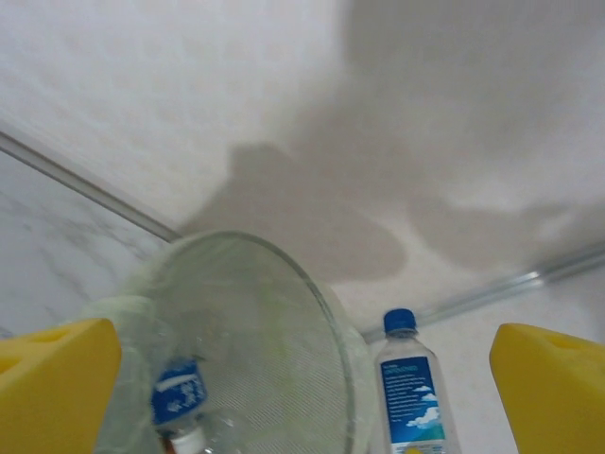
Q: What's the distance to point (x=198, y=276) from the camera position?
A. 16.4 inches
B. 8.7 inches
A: A
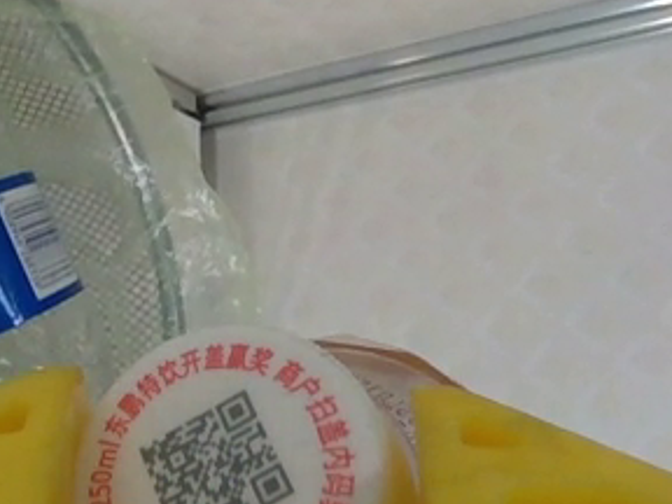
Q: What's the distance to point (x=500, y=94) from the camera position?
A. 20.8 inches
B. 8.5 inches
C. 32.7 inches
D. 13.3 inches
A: C
